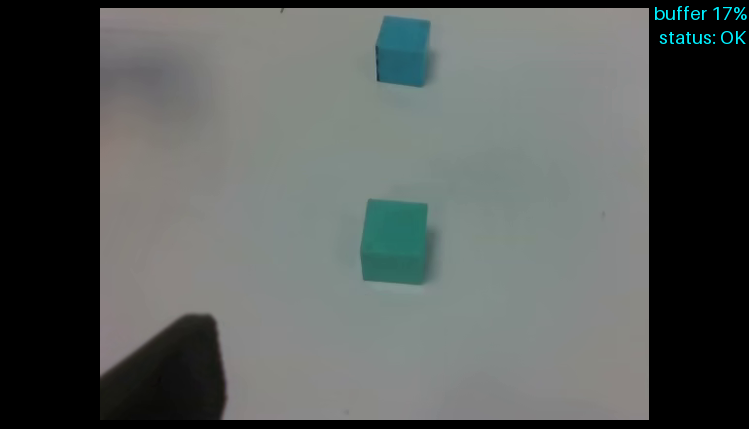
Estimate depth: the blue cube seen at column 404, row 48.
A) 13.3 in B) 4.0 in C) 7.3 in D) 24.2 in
A)
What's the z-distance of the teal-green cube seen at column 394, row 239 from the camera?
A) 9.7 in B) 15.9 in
A)
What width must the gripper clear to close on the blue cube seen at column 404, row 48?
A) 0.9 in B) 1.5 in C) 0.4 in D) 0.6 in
B)
